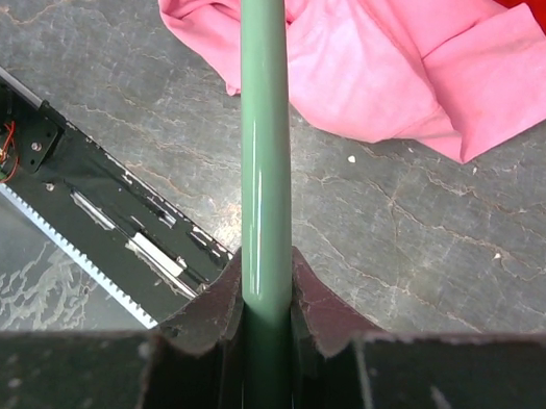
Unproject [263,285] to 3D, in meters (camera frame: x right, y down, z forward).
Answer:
(-0.002, 0.018, 0.092)

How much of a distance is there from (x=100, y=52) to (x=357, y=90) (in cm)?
32.4

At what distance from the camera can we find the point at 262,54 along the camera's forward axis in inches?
3.92

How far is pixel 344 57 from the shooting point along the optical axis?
0.343 meters

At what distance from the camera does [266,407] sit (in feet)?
0.291

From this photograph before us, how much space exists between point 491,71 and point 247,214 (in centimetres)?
32.0

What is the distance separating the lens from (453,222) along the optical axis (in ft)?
1.219

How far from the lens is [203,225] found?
1.442 ft

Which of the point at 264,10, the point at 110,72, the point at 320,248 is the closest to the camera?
the point at 264,10

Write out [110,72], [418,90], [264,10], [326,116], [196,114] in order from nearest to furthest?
[264,10]
[418,90]
[326,116]
[196,114]
[110,72]

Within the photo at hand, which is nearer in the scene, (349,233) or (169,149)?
(349,233)

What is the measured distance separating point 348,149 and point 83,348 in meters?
0.384

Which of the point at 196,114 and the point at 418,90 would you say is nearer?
the point at 418,90

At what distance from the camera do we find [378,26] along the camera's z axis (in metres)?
0.321

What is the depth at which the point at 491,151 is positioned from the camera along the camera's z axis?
0.366 metres

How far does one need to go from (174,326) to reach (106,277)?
0.429 m

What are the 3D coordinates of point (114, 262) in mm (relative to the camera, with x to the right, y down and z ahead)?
(-183, 67, 465)

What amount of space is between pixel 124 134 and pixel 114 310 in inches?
8.00

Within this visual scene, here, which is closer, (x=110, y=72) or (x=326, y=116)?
(x=326, y=116)

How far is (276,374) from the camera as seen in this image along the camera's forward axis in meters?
0.090

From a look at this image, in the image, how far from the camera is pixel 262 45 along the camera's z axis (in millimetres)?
100

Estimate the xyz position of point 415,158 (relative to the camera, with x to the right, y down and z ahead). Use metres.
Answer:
(0.134, -0.043, 0.384)

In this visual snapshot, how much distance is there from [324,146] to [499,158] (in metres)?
0.159
